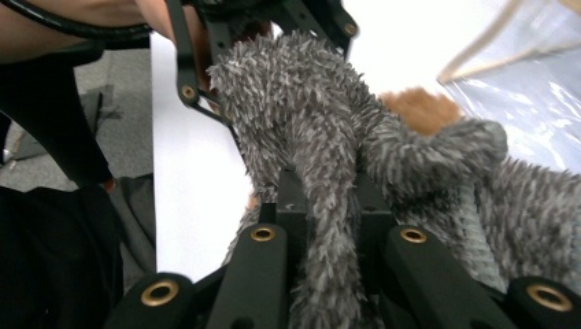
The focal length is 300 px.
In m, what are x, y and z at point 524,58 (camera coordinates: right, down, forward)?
(0.246, -0.112, 0.310)

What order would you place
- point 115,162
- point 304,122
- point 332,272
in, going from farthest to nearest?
point 115,162, point 304,122, point 332,272

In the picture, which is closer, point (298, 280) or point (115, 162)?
point (298, 280)

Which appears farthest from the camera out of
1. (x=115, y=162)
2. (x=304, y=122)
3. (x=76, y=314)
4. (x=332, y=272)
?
(x=115, y=162)

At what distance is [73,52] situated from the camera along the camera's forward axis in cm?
32.8

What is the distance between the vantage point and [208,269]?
0.215 metres

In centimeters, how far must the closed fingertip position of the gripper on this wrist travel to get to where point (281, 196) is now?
3.0

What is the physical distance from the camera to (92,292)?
0.884ft

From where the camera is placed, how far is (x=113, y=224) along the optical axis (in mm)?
338

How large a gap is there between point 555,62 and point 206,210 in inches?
14.74

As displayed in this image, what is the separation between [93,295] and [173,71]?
24.1 centimetres

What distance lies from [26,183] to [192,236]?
1271 mm

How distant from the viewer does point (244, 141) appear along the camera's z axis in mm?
130

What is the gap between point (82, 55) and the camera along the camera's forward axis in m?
0.334

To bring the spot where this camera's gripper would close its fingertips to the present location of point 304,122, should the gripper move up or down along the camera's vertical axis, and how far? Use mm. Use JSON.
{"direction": "up", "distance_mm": 23}

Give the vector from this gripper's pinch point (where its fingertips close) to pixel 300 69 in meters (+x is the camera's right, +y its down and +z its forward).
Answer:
(-0.005, -0.047, 0.007)

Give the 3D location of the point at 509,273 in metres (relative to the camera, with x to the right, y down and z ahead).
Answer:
(0.071, 0.035, 0.095)

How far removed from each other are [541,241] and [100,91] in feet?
5.385

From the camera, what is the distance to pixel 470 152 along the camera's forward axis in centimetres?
9.0

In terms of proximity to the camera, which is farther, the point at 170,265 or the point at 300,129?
the point at 170,265

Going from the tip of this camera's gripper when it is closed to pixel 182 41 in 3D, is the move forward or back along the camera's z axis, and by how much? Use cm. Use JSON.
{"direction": "forward", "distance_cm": 2.5}

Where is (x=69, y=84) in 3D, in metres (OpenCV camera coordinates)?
(-0.281, -0.103, 0.376)

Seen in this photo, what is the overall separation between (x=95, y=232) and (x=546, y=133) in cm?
45.2

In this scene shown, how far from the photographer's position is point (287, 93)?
114mm

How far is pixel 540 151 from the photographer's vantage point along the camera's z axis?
0.247 m

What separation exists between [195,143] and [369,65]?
20.1 centimetres

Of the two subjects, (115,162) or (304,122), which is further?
(115,162)
